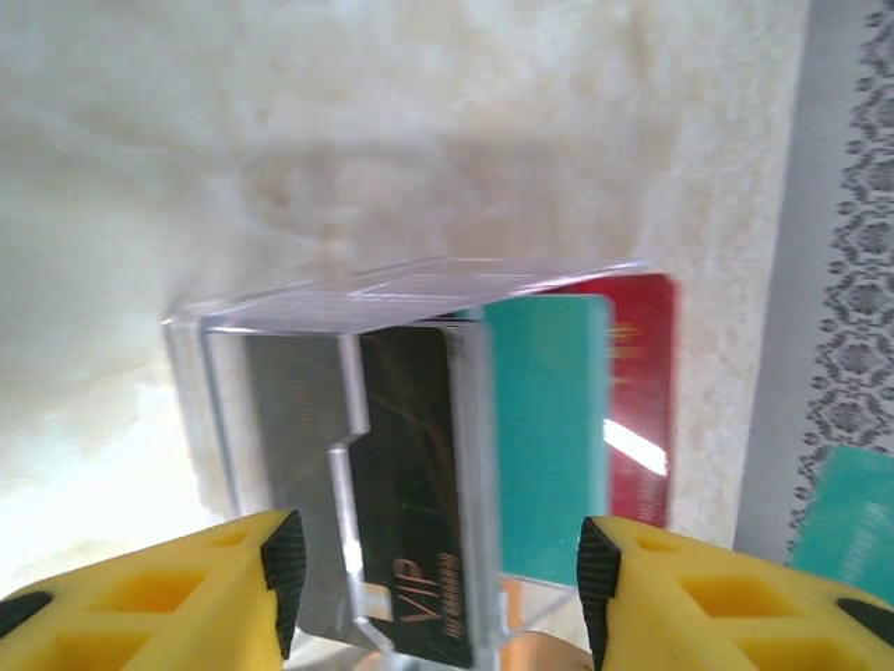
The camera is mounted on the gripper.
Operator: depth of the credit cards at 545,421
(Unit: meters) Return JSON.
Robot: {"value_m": 0.143}
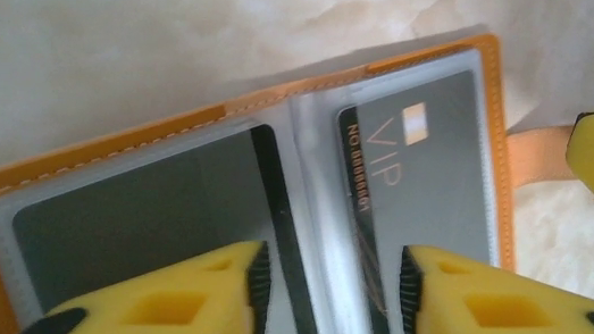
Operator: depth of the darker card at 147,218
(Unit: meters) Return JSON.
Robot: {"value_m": 0.094}
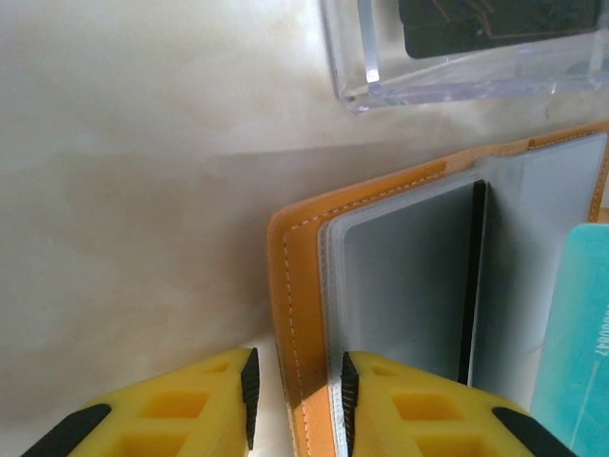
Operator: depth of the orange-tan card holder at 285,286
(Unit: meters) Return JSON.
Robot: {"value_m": 0.082}
